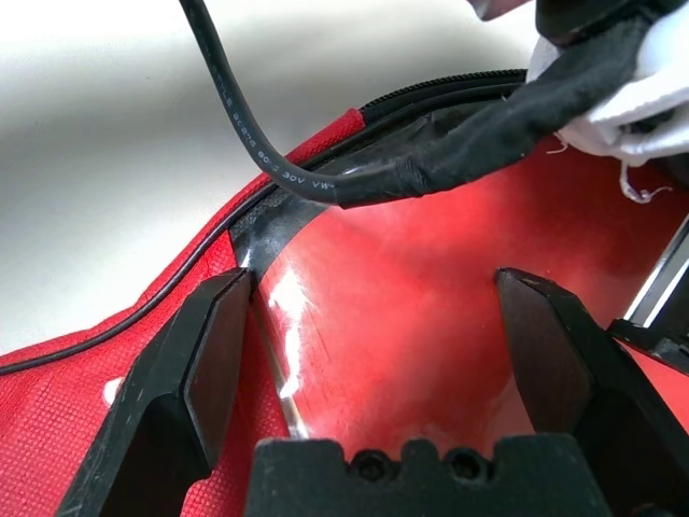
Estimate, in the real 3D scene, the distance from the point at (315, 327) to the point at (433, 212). 5.0 centimeters
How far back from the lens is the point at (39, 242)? 13.6 centimeters
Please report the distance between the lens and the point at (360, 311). 12.3 centimeters
